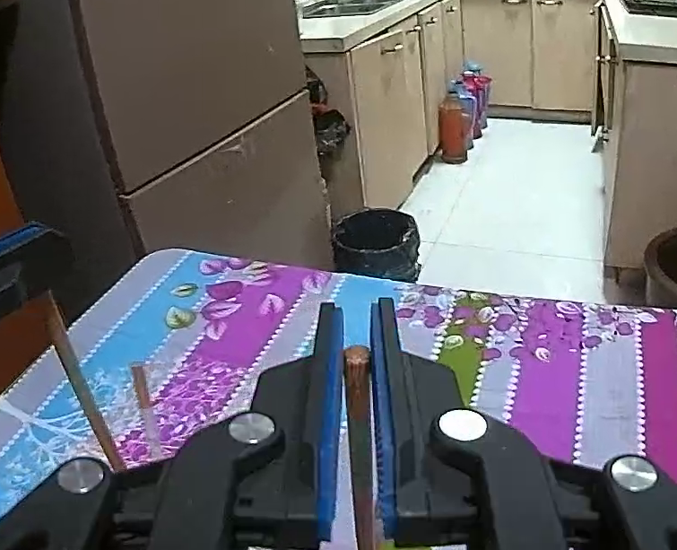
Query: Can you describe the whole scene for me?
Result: My gripper is in the foreground, with an upright brown stick between its jaws, above a table covered in a bright floral and striped cloth. Beyond the table is a kitchen with beige cabinets and a pale tiled floor. A black bin stands near a large brown appliance or cabinet, and some colourful bottles are lined up on the floor.
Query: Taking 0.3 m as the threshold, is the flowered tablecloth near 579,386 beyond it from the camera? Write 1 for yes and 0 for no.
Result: 1
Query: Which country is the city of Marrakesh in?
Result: Marrakesh is in Morocco.
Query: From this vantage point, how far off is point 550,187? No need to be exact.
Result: I'd estimate 2.3 m.
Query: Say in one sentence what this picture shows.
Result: A black gripper with blue-lined jaws is over a table with a colourful striped, floral cover, and a kitchen is visible behind it.
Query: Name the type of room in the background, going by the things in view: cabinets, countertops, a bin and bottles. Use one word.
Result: Kitchen
